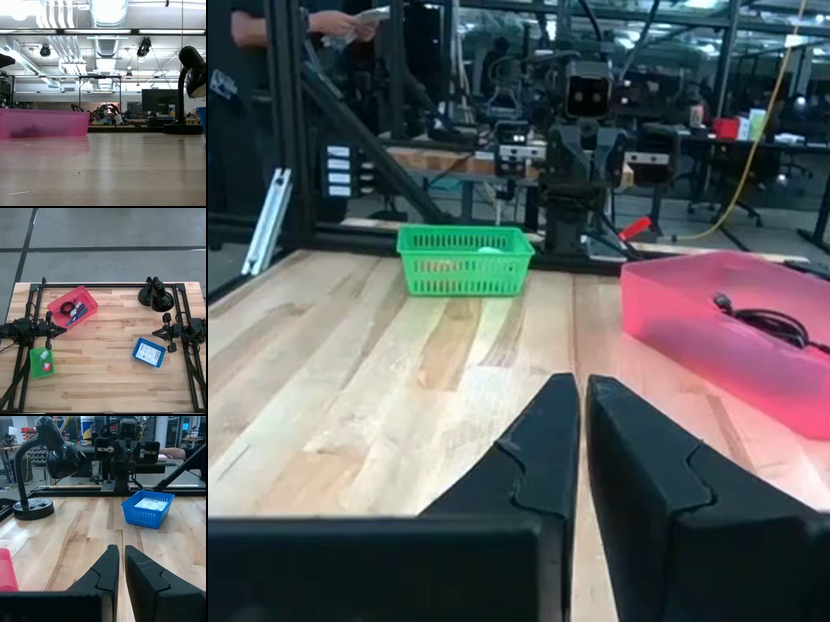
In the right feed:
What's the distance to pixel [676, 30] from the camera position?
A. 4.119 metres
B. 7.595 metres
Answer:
A.
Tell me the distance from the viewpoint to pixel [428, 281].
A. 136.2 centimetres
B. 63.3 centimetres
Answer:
B.
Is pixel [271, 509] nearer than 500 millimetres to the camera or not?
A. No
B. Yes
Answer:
B.
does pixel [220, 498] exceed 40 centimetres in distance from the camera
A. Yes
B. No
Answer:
B.
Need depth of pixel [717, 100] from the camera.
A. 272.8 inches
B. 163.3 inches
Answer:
B.
